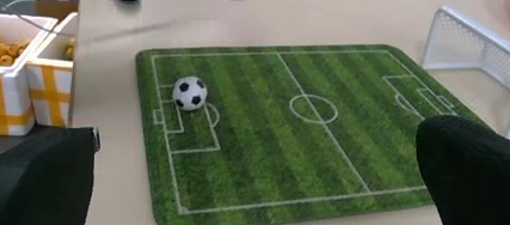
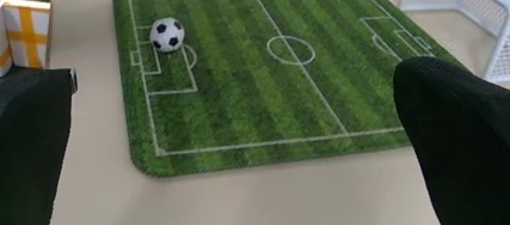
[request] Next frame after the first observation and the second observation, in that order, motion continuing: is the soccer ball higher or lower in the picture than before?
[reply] Higher.
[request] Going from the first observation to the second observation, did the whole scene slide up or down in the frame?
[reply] Up.
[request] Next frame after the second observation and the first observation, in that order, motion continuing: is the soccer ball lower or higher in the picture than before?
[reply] Lower.
